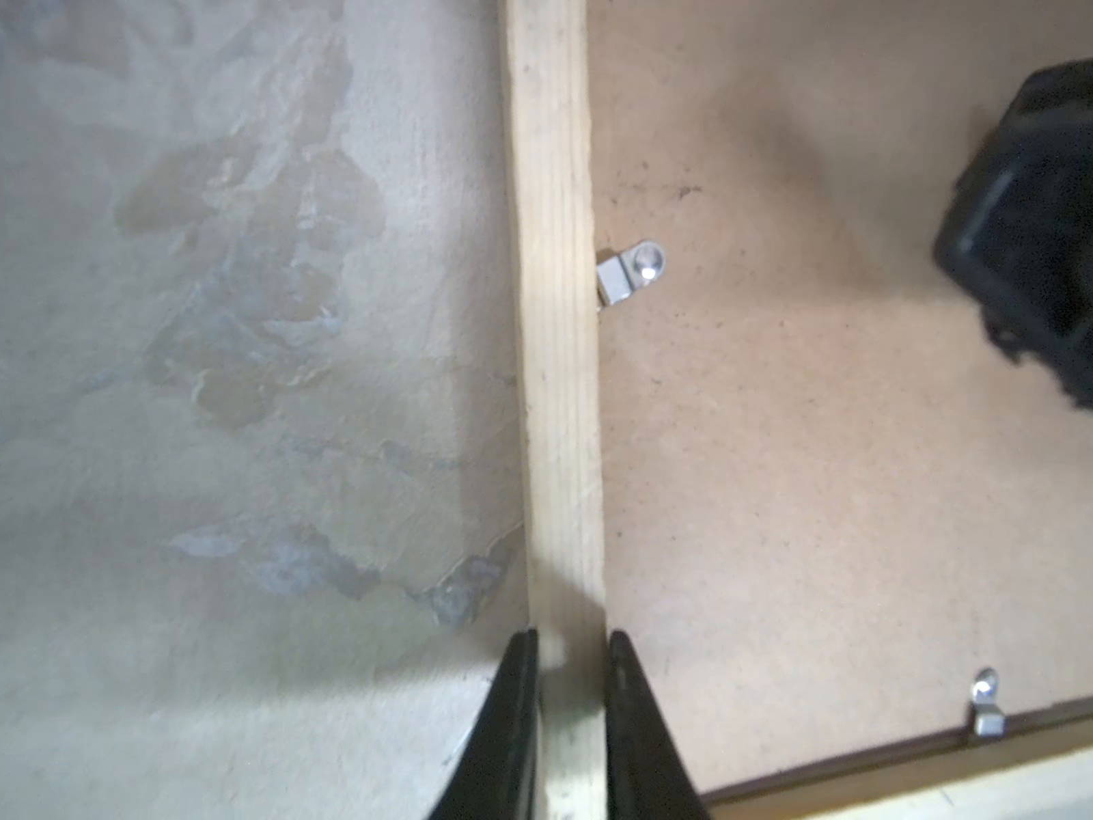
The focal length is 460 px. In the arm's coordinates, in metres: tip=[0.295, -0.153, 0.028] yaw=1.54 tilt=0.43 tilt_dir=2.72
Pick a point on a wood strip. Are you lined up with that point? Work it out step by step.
Wood strip: pixel (570, 781)
Where the gripper would land: (567, 661)
Error right in the image ≈ 0.001 m
Error up in the image ≈ -0.023 m
Image right, in the arm's axes = (cos(yaw), sin(yaw)) = (cos(1.54), sin(1.54)) = (0.031, 1.000)
Image up, in the arm's axes = (-sin(yaw), cos(yaw)) = (-1.000, 0.031)
Move = error right × image right + error up × image up = 0.001 × (0.031, 1.000) + (-0.023) × (-1.000, 0.031) = (0.023, 0.000) m
Target = tip + move = (0.295, -0.153) + (0.023, 0.000) = (0.318, -0.153) m
Length of the move = √(0.023² + 0.000²) = 0.023 m
Lined up (within 0.02 m)? 0.023 ≥ 0.02, so no
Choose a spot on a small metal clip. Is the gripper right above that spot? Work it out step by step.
Small metal clip: pixel (988, 719)
Where the gripper would land: (567, 661)
Error right in the image ≈ 0.121 m
Error up in the image ≈ -0.036 m
Image right, in the arm's axes = (cos(yaw), sin(yaw)) = (cos(1.54), sin(1.54)) = (0.031, 1.000)
Image up, in the arm's axes = (-sin(yaw), cos(yaw)) = (-1.000, 0.031)
Move = error right × image right + error up × image up = 0.121 × (0.031, 1.000) + (-0.036) × (-1.000, 0.031) = (0.040, 0.120) m
Target = tip + move = (0.295, -0.153) + (0.040, 0.120) = (0.335, -0.033) m
Length of the move = √(0.040² + 0.120²) = 0.126 m
Lined up (within 0.02 m)? 0.126 ≥ 0.02, so no
